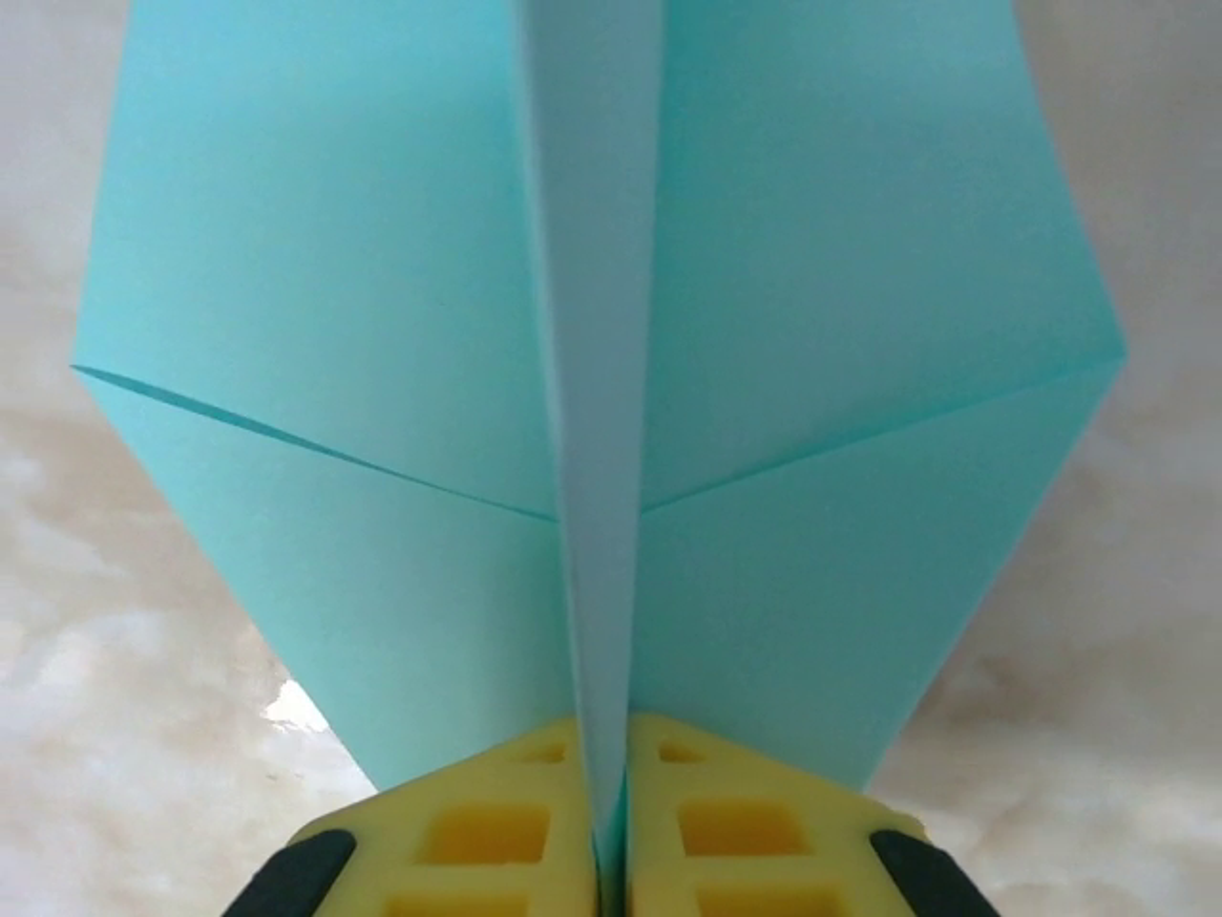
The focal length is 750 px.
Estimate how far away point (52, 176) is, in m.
0.095
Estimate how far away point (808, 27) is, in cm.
7.6
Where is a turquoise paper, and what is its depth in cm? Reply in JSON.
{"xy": [587, 358], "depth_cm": 8.3}
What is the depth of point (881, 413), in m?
0.082
